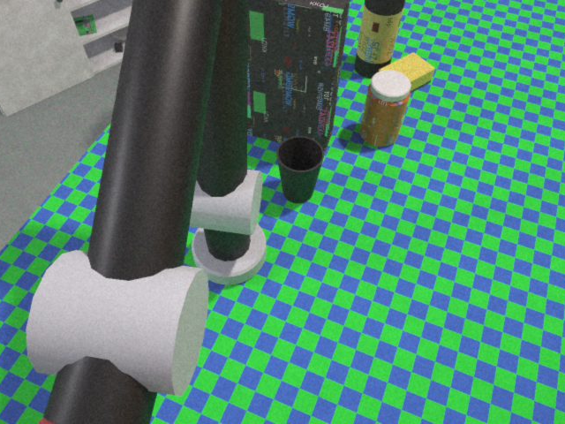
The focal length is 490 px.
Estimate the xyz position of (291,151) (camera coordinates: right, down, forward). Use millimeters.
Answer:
(16, -103, 832)

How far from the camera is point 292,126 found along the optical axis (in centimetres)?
89.3

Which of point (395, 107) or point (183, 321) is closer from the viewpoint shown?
point (183, 321)

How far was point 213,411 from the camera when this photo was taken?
2.174ft

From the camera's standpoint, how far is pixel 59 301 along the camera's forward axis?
0.314m

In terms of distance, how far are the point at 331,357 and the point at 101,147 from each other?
0.577 m

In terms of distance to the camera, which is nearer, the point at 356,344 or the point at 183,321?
the point at 183,321

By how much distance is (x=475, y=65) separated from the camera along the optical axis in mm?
1077

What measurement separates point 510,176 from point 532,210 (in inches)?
3.11

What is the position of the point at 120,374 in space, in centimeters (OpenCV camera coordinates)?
(-10.3, 10.4, 31.2)

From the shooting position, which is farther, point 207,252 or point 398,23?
point 398,23

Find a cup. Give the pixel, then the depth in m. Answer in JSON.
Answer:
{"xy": [299, 159], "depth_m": 0.849}

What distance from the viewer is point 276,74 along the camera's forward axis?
31.78 inches

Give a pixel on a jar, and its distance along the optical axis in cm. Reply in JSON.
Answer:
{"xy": [385, 108], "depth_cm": 85.2}

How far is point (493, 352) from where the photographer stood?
2.339 ft

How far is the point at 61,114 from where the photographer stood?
7.149 feet

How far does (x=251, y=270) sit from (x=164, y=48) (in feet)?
1.498

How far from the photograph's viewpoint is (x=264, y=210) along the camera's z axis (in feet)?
2.791

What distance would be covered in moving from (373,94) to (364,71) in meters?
0.209
